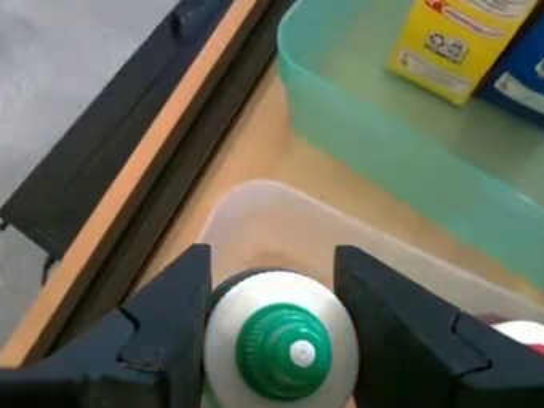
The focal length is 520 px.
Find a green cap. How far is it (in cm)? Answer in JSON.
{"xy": [284, 343], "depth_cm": 8.0}
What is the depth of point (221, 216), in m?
0.18
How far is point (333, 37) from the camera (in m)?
0.27
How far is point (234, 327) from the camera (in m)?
0.09
